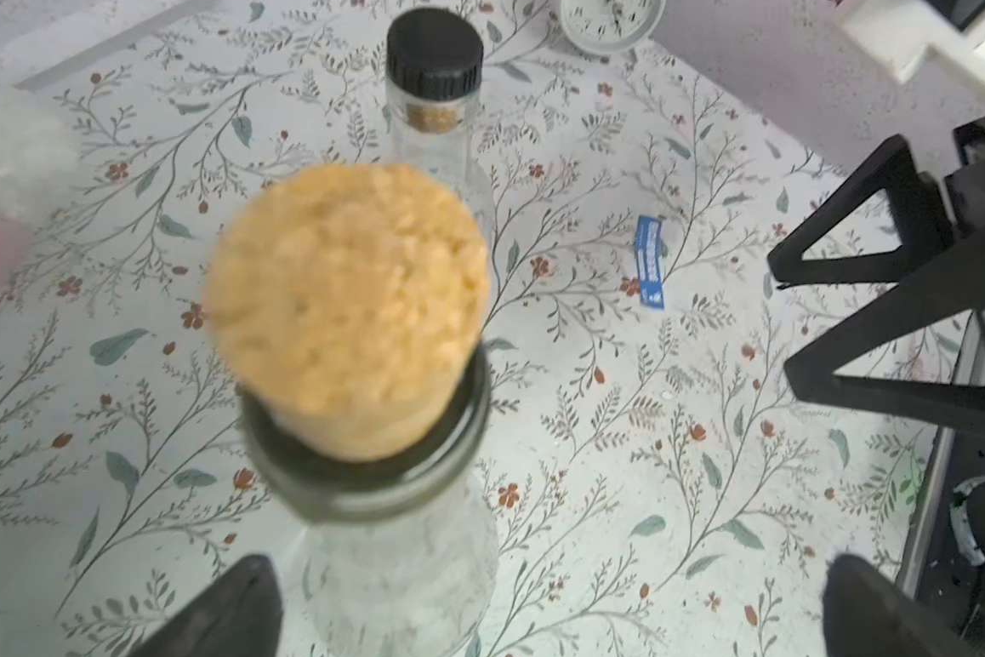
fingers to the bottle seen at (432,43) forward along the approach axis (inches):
4.5
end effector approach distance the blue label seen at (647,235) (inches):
14.4
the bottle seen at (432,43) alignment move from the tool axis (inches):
1.5 left / 2.6 up
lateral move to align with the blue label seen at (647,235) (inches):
2.8 right
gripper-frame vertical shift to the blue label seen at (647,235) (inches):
4.3 down
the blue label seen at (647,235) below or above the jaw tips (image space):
above
